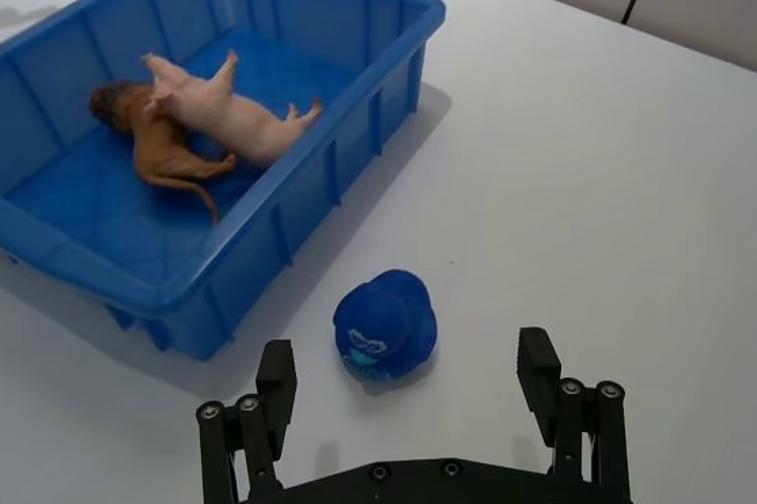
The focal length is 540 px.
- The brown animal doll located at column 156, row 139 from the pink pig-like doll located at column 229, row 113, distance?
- About 0.041 m apart.
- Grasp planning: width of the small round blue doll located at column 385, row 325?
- I'd say 0.046 m.
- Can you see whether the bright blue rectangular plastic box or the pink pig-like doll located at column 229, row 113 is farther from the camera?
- The bright blue rectangular plastic box, by depth.
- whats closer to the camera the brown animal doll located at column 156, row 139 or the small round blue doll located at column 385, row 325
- The small round blue doll is closer.
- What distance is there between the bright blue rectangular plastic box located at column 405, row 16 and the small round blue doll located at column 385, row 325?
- 0.195 m
